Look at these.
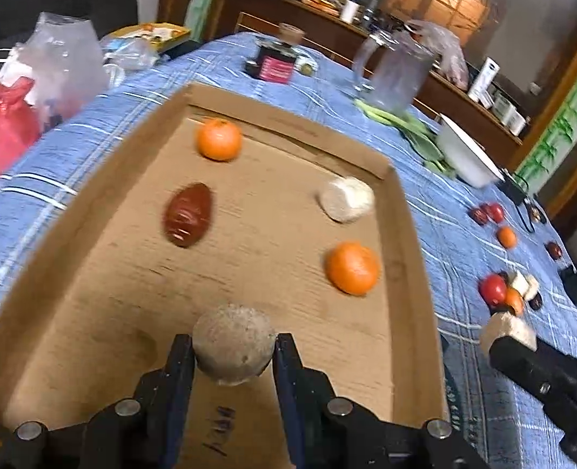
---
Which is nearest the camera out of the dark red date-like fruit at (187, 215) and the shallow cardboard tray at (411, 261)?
the dark red date-like fruit
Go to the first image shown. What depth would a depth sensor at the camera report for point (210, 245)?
approx. 194 mm
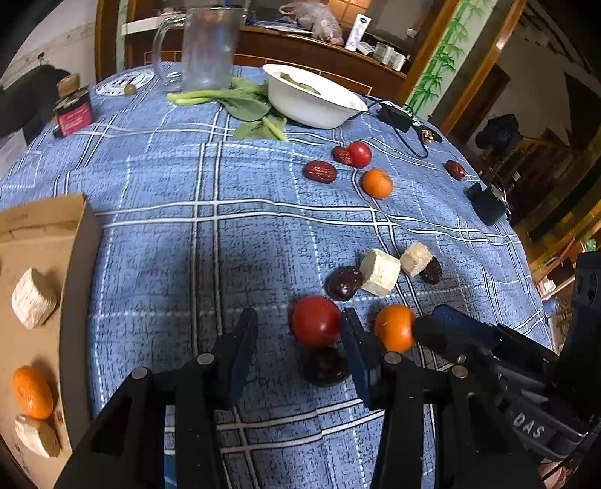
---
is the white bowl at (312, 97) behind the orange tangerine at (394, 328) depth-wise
yes
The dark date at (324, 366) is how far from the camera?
approx. 112 mm
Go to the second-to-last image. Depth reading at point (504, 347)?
approx. 135 mm
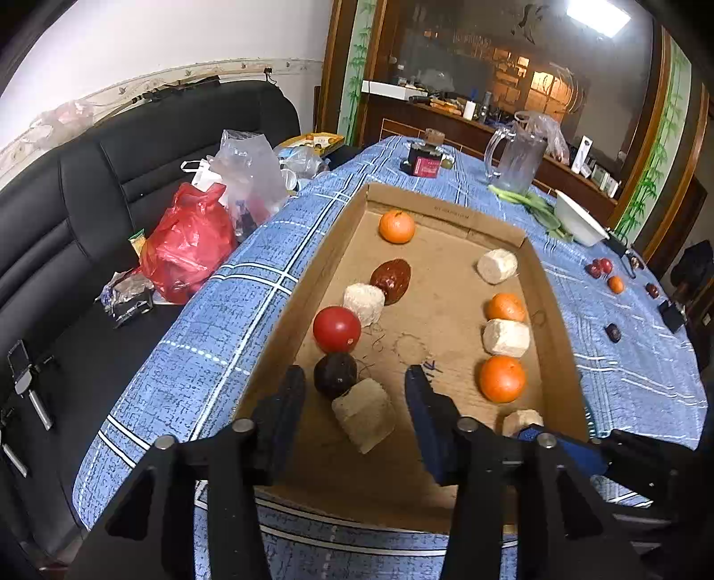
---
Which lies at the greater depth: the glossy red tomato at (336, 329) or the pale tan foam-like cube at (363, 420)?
the glossy red tomato
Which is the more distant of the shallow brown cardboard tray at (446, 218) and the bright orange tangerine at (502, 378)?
the shallow brown cardboard tray
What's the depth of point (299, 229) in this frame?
approx. 251 mm
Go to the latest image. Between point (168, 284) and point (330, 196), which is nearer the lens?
point (330, 196)
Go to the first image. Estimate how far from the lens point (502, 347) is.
approx. 136 mm
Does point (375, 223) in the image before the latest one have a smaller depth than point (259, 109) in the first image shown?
yes
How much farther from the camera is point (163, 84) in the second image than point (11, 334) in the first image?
184 mm
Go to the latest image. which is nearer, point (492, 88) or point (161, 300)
point (161, 300)
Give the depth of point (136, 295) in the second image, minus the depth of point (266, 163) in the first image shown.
-161 mm
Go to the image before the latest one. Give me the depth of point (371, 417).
approx. 113 mm
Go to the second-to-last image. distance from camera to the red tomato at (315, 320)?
approx. 119 mm
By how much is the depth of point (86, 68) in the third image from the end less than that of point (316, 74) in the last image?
675 mm
